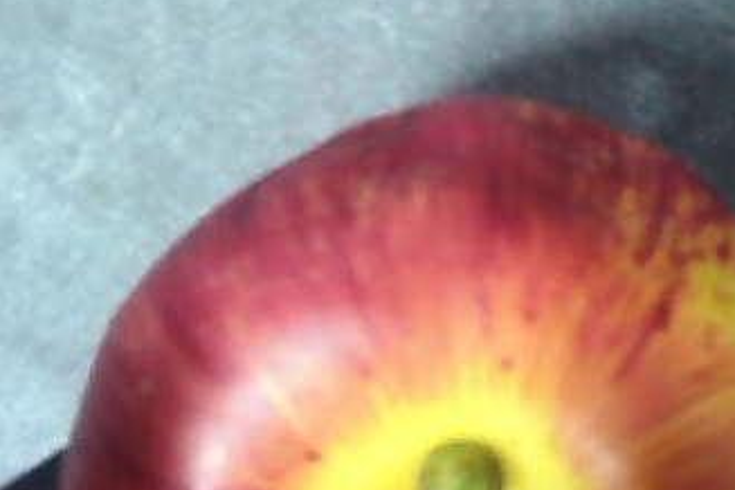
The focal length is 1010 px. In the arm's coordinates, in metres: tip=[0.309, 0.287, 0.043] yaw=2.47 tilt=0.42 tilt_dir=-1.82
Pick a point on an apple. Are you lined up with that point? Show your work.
Apple: pixel (466, 439)
Where the gripper would land: (491, 406)
Offset right in the image ≈ 0.006 m, after correcting for the viewing angle (in raw pixels, the point is left of the landing spot)
Offset up in the image ≈ 0.009 m, after correcting for the viewing angle (in raw pixels, the point is below the landing spot)
Image right, in the arm's axes = (cos(yaw), sin(yaw)) = (cos(2.47), sin(2.47)) = (-0.783, 0.622)
Image up, in the arm's axes = (-sin(yaw), cos(yaw)) = (-0.622, -0.783)
Move = offset right × image right + offset up × image up = 0.006 × (-0.783, 0.622) + 0.009 × (-0.622, -0.783) = (-0.010, -0.003) m
New position = tip + move = (0.309, 0.287) + (-0.010, -0.003) = (0.299, 0.284) m
Length of the move = √((-0.010)² + (-0.003)²) = 0.010 m
Lined up (within 0.02 m)? 0.010 < 0.02, so yes
